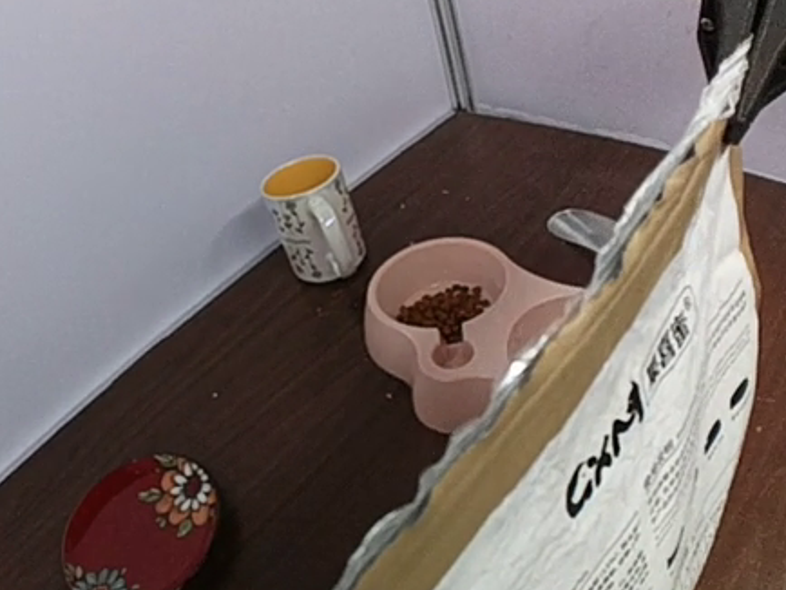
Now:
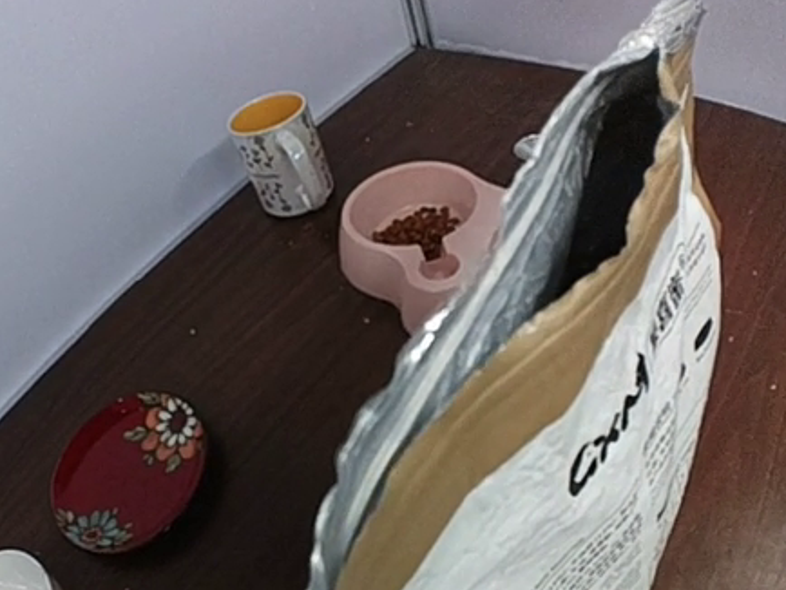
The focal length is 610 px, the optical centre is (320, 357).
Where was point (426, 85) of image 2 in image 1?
[464, 152]
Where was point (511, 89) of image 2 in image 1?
[549, 158]
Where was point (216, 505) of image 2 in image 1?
[224, 575]
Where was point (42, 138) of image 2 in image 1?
[75, 190]
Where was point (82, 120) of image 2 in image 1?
[116, 174]
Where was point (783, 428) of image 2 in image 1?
out of view
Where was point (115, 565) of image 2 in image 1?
out of view
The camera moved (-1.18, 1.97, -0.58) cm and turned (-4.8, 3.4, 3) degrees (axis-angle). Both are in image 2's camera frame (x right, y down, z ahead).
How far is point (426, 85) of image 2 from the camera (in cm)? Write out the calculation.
Same point in image 1: (464, 152)
Lens distortion: too large to triangulate
Depth ≈ 80.0 cm
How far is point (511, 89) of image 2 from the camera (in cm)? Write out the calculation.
Same point in image 1: (549, 158)
Lens distortion: too large to triangulate
Depth ≈ 73.9 cm
